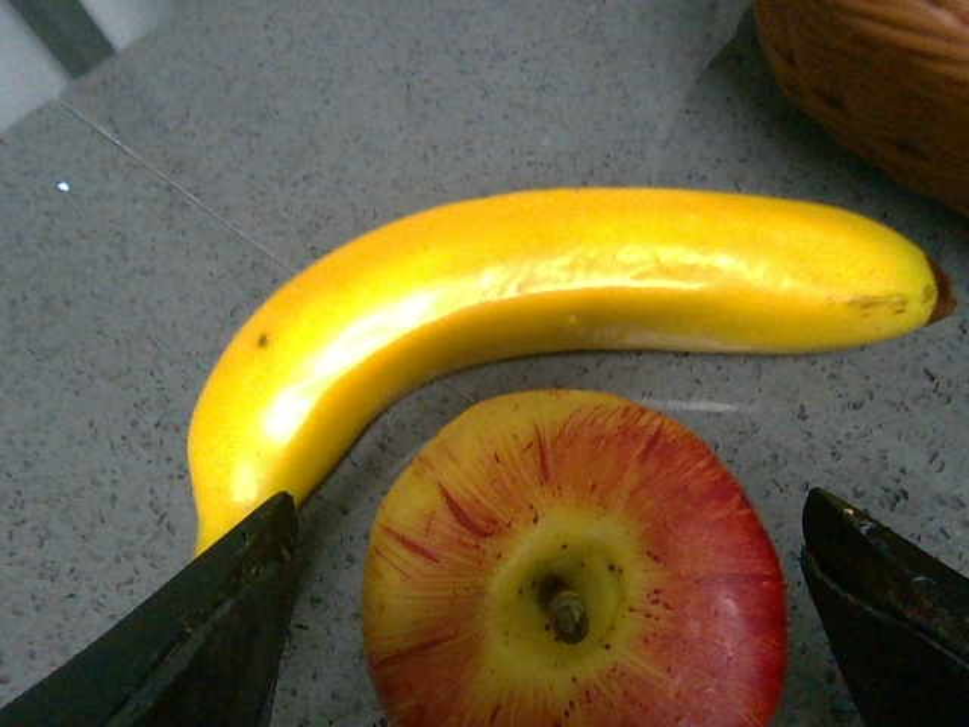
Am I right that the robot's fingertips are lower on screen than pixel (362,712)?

no

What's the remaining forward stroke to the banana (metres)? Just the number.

0.054

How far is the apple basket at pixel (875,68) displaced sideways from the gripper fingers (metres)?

0.084 to the right

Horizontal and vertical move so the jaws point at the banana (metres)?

0.005 to the right, then 0.020 up

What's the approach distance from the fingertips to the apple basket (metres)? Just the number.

0.081

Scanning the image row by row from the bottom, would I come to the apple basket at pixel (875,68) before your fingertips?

no

